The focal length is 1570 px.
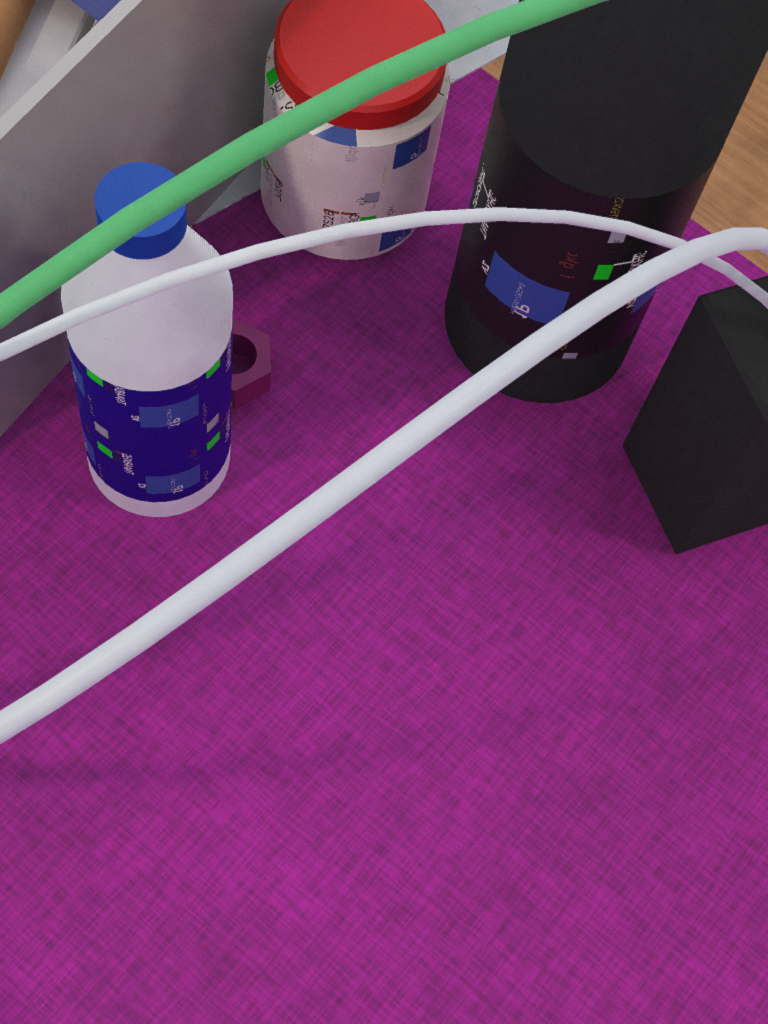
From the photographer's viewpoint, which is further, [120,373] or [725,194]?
[725,194]

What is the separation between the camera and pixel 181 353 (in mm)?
554

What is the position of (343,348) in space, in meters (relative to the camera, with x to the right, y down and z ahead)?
(-0.018, -0.074, 0.713)

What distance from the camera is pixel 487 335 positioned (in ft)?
2.23

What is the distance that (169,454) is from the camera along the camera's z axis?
0.62 meters

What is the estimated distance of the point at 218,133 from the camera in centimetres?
69.7

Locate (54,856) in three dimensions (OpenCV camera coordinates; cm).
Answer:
(-12.7, 13.3, 60.5)

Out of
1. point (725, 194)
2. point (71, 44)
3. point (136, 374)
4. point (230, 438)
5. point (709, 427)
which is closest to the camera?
point (136, 374)

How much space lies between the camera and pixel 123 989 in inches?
23.13

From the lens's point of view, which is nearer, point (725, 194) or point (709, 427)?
point (709, 427)

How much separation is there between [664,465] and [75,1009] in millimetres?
322

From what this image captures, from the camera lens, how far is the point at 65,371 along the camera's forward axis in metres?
0.69

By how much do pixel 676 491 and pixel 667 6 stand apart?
230 mm

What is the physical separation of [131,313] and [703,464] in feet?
0.78

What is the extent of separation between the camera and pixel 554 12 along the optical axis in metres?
0.37

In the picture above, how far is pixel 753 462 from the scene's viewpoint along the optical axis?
2.001 ft

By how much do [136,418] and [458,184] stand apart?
0.24 metres
